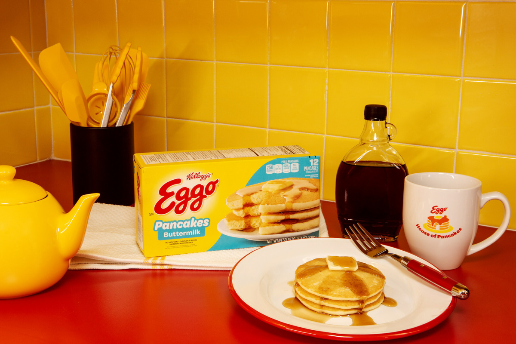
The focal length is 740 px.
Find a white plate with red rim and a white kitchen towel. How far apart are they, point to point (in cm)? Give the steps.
White plate with red rim: pixel (276, 287), depth ≈ 84.6 cm
White kitchen towel: pixel (129, 255), depth ≈ 90.8 cm
Offset across the image ≈ 18.3 cm
Depth offset = 90.8 − 84.6 = 6.2 cm
Total distance = √(offset across the image² + depth offset²) = √(18.3² + 6.2²) = 19.3 cm
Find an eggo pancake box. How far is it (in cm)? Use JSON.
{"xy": [225, 198], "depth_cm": 91.8}
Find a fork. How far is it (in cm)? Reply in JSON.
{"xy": [405, 262], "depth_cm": 85.2}
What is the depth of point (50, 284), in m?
0.83
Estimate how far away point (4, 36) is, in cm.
123.4
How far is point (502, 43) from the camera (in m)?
0.99
